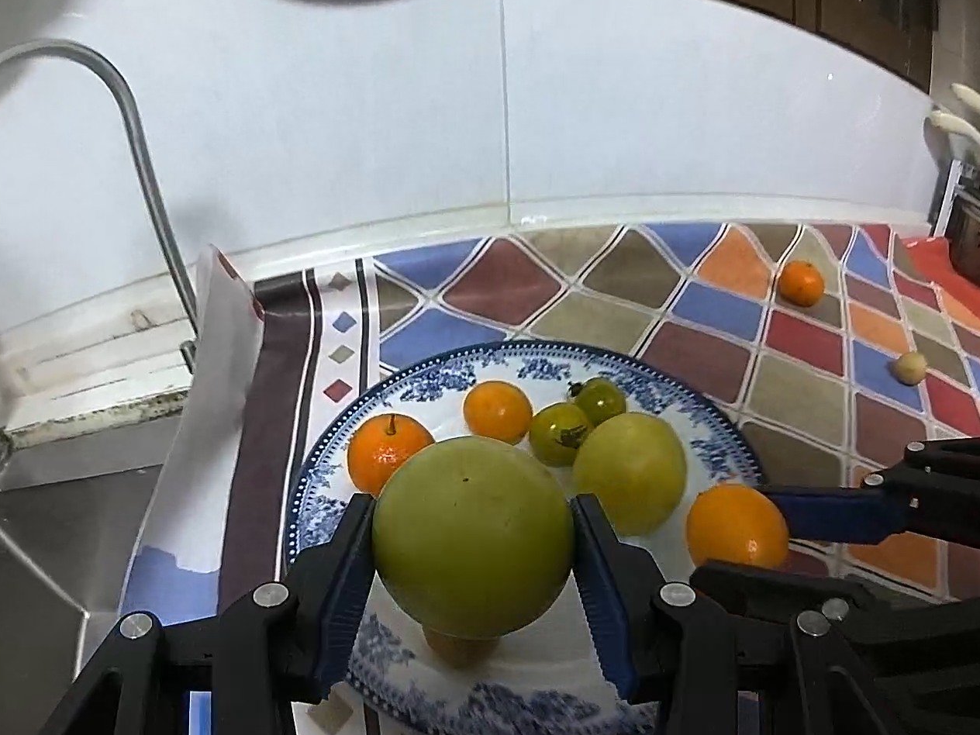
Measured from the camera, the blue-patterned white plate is thirteen centimetres away.
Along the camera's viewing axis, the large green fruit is nine centimetres out.
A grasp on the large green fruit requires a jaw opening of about four centimetres.
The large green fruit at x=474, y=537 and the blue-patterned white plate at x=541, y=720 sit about nine centimetres from each other.
